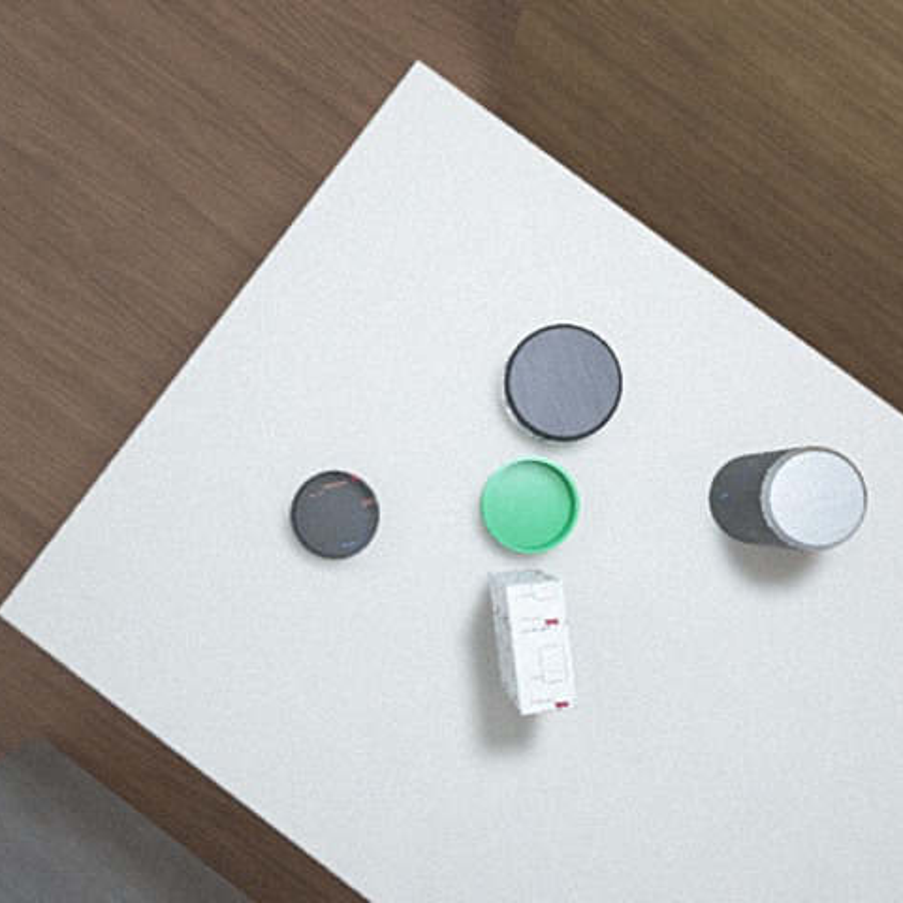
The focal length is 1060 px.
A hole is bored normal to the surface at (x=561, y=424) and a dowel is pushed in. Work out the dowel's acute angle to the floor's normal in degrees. 0
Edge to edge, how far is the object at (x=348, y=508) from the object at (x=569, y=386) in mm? 114
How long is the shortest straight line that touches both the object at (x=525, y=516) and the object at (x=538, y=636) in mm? 12
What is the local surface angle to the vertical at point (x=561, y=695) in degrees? 90
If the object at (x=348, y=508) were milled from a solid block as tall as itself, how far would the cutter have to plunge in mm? 18
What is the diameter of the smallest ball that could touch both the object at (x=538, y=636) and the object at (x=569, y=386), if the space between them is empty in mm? 92
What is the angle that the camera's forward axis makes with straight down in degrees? 4
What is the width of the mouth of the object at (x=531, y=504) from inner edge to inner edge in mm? 64
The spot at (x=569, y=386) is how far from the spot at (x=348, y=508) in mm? 183
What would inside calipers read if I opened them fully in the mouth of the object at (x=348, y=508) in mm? 61
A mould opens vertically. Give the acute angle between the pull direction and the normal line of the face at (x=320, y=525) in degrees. 0
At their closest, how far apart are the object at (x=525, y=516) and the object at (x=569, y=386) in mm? 13
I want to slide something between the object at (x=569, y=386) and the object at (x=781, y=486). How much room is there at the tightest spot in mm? 89
